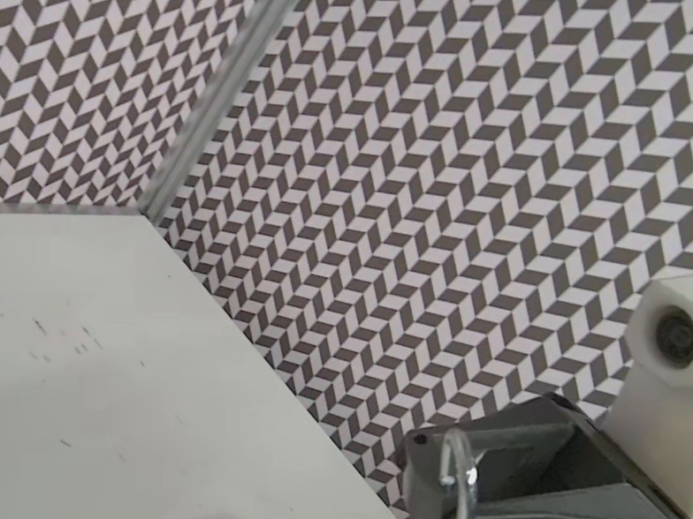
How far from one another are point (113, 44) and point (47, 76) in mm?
88

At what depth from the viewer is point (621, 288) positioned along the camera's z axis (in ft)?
2.396

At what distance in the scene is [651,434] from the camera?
254mm

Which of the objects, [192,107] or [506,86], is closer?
[506,86]

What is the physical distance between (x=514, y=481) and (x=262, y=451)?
447 mm

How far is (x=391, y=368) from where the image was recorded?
0.824 m

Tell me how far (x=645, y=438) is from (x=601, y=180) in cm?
51.9

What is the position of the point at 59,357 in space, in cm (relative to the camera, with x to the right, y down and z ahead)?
(-27.8, 9.1, 53.5)

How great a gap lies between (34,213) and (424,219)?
485mm

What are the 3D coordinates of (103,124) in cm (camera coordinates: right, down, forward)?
(-30.8, -15.8, 74.1)

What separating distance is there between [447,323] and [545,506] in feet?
1.927

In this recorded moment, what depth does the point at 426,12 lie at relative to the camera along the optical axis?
0.781 metres

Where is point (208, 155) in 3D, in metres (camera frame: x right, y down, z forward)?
(-0.209, -0.141, 0.896)

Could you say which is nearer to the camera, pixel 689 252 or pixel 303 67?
pixel 689 252

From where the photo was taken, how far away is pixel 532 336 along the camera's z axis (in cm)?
76.5

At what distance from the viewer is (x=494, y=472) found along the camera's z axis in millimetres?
246

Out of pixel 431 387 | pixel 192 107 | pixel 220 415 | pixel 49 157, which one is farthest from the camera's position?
pixel 192 107

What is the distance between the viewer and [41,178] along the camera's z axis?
0.707 m

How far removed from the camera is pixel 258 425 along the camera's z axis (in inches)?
26.93

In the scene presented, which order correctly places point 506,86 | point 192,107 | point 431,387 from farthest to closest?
point 192,107 → point 431,387 → point 506,86

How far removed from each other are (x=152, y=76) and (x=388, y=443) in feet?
1.822

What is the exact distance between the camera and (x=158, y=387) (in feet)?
1.985
